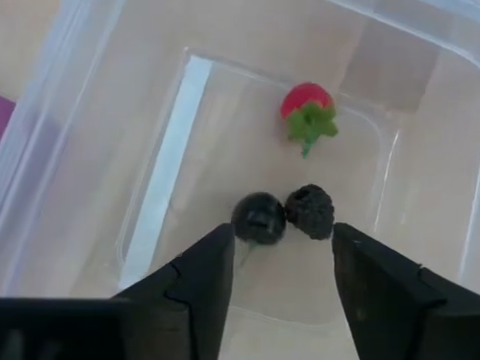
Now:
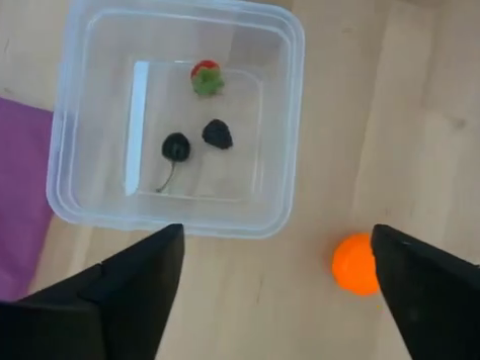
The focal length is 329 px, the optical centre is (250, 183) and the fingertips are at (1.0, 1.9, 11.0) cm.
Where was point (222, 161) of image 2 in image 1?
[303, 257]
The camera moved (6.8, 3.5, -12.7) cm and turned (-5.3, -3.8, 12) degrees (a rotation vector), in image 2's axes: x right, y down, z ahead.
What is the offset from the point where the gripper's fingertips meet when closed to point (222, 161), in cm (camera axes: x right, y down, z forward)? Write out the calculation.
Match in image 1: (303, 257)
Lens distortion: small
With the camera's turn undone = (303, 257) rotated by (5.3, 3.8, -12) degrees = (336, 212)
Parallax in x = 336 - 222 = 114 px
Pixels from centre = 336 - 250 = 86 px
Depth = (focal length * move right - pixels from centre * move ahead) / parallax = (329 * 6.8 - 86 * (-12.7)) / 114 = (2237.2 - (-1092.2)) / 114 = 3329.4 / 114 = 29.2 cm
Right of the camera = (x - centre x) * depth / focal length = (222 - 250) * 29.2 / 329 = -2.5 cm
Down from the camera = (y - centre y) * depth / focal length = (161 - 183) * 29.2 / 329 = -2.0 cm
From the fingertips = (right, down, depth) - fingertips = (-2.5, -2.0, 29.2) - (1.0, 1.9, 11.0) = (-3.5, -3.9, 18.2) cm
If I closed now, would that point be between the fingertips? no
